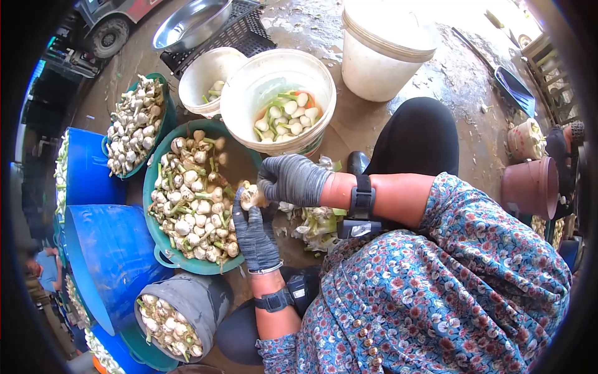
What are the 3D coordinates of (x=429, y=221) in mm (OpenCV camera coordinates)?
(196, 47, 240)

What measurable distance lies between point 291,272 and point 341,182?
0.513m

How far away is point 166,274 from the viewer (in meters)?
0.675

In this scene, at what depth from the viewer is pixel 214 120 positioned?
574 mm

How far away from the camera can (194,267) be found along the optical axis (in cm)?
56.5

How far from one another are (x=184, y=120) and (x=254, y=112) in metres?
0.438

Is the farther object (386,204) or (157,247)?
(157,247)

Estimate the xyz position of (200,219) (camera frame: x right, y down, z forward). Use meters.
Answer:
(-0.339, 0.098, 0.581)

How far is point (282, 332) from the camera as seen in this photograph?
282 millimetres

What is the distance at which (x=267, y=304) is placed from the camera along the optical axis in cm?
29.5

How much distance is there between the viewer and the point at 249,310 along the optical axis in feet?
1.223

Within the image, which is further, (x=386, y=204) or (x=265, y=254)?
(x=265, y=254)

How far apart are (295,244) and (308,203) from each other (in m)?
0.463

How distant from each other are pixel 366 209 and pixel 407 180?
0.263 ft

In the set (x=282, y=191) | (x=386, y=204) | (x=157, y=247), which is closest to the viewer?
(x=386, y=204)

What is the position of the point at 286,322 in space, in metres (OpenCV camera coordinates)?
(-0.025, 0.242, 0.292)

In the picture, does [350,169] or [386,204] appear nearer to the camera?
[386,204]

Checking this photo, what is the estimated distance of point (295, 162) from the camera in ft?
0.944

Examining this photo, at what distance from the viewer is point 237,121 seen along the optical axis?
1.779 feet

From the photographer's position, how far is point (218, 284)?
0.645 m

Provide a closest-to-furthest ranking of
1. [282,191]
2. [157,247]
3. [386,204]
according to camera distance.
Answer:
[386,204] → [282,191] → [157,247]

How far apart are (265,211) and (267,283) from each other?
0.468ft

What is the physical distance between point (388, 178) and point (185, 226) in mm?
606
